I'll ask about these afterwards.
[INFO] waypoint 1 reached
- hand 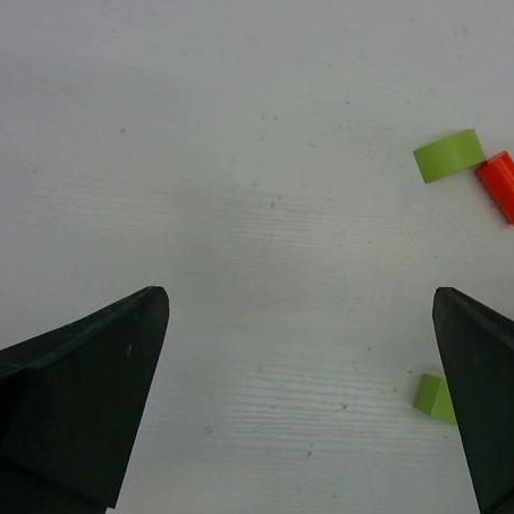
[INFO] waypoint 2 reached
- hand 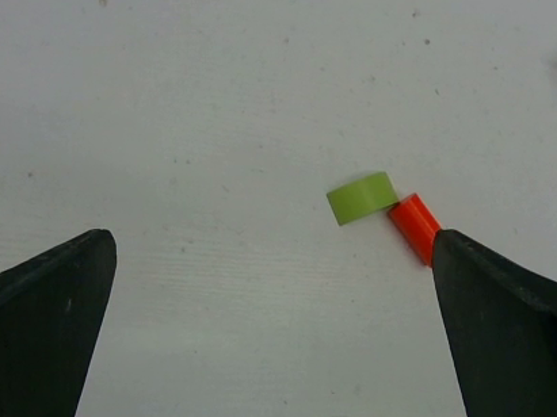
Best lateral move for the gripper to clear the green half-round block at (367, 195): left.
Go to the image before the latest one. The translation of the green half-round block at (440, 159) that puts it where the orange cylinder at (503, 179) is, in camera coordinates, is 4.5 centimetres to the right, 1.3 centimetres down and 0.4 centimetres forward.
